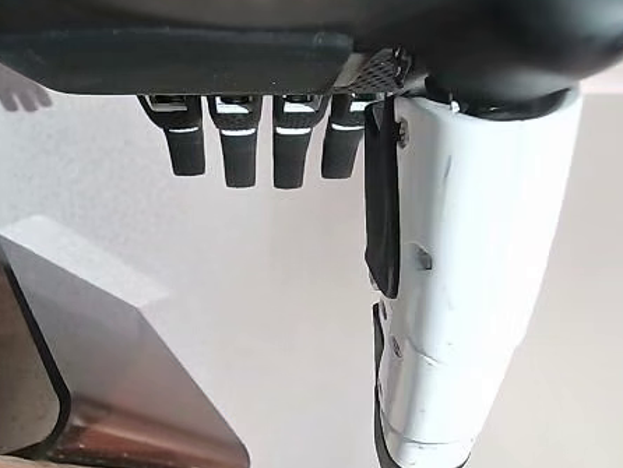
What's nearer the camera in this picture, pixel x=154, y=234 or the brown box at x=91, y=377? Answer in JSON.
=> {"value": "brown box at x=91, y=377"}
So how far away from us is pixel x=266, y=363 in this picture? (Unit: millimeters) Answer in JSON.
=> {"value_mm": 1050}
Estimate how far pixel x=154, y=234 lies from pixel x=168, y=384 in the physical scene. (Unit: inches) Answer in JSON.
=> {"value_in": 12.0}
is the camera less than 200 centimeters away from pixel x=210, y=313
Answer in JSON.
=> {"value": true}
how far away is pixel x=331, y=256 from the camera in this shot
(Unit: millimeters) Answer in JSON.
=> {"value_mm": 1140}
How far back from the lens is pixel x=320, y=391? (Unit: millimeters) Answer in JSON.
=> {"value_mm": 1230}
